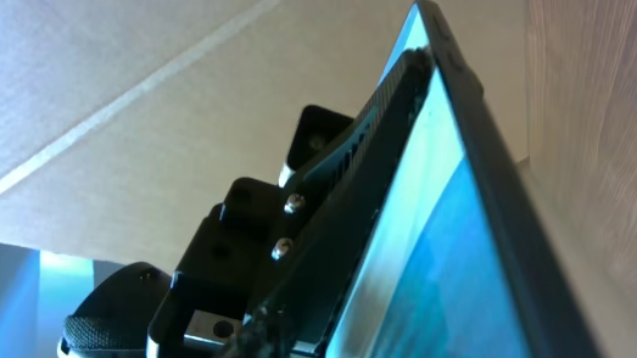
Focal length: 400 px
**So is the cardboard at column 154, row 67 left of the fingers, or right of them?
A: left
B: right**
A

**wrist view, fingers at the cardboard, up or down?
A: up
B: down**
A

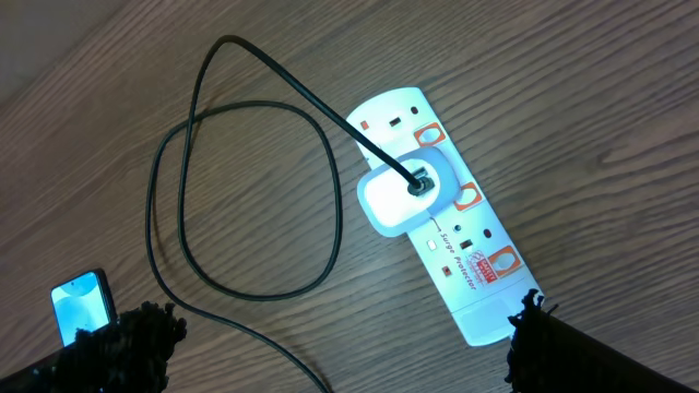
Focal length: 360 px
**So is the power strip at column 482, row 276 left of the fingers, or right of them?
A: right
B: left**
A

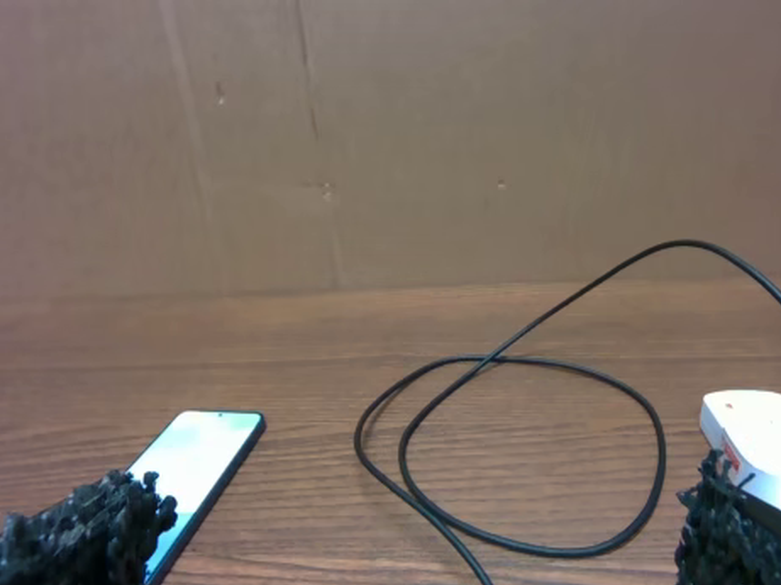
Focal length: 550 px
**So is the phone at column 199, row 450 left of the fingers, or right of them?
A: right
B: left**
B

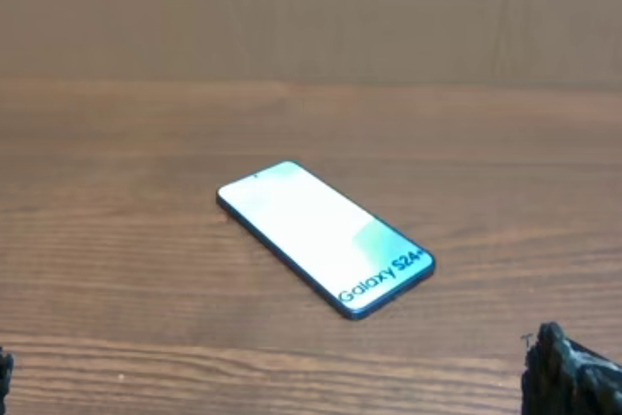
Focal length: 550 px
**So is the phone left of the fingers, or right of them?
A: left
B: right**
B

